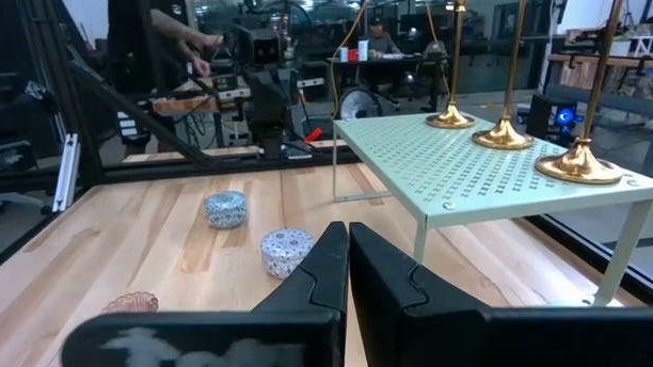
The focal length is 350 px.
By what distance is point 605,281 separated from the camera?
1.159 ft

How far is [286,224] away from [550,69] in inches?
159.37

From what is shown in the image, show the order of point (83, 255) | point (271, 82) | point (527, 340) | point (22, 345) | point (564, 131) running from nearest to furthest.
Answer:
point (527, 340) < point (22, 345) < point (83, 255) < point (271, 82) < point (564, 131)

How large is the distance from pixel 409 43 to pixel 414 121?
13.968 feet

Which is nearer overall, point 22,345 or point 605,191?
point 605,191

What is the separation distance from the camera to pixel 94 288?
398 mm

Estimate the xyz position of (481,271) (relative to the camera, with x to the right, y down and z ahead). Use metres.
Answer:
(0.182, 0.103, 0.410)

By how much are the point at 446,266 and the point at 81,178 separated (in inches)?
26.95

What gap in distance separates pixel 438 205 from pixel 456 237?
0.770ft

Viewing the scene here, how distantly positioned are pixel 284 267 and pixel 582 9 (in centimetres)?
457.5

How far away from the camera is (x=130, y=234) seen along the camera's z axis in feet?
1.68

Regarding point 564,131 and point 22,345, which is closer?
point 22,345

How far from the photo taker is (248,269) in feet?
1.40

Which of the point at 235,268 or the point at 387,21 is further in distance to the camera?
the point at 387,21

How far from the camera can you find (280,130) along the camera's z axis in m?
0.73

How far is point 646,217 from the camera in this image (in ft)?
1.01

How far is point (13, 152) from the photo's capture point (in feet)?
7.72

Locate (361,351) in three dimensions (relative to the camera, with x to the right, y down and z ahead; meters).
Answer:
(0.031, 0.151, 0.312)

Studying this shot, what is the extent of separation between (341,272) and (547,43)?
4.53 meters

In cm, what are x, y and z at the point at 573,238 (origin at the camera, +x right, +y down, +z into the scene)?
(31.0, 6.9, 43.8)

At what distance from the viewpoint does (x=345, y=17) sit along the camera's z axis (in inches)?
154.61

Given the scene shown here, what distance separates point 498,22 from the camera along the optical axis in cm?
440.7

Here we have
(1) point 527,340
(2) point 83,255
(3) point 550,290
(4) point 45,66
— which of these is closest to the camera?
(1) point 527,340
